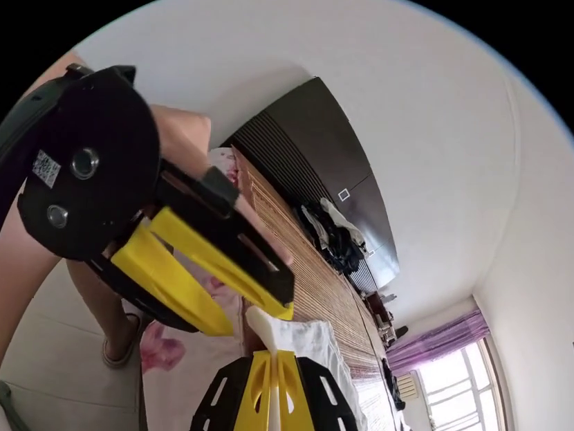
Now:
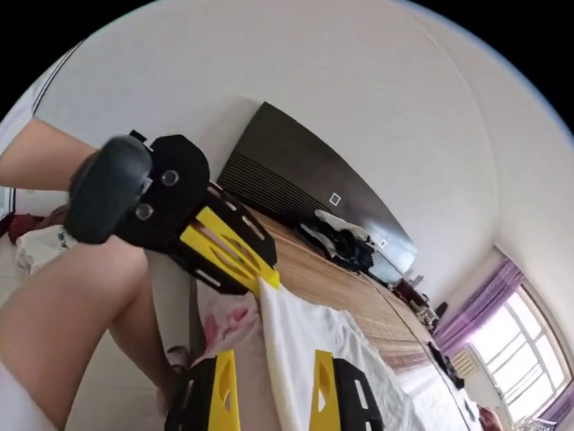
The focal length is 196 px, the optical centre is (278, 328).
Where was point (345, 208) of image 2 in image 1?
[350, 207]
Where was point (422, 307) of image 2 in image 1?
[386, 324]
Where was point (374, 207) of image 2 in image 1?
[377, 217]
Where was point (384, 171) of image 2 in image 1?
[400, 188]
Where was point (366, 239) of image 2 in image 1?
[361, 244]
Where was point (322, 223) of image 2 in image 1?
[324, 213]
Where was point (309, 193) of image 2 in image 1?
[322, 179]
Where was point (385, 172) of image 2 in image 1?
[401, 190]
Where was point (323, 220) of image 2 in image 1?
[326, 211]
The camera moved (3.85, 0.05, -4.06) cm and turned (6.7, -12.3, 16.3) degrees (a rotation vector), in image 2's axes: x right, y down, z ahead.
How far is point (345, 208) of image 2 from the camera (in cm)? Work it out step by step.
Same point in image 1: (350, 207)
Lens distortion: too large to triangulate
Depth ≈ 135.3 cm
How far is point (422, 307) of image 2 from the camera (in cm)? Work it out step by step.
Same point in image 1: (386, 324)
Lens distortion: too large to triangulate
Depth ≈ 214.2 cm
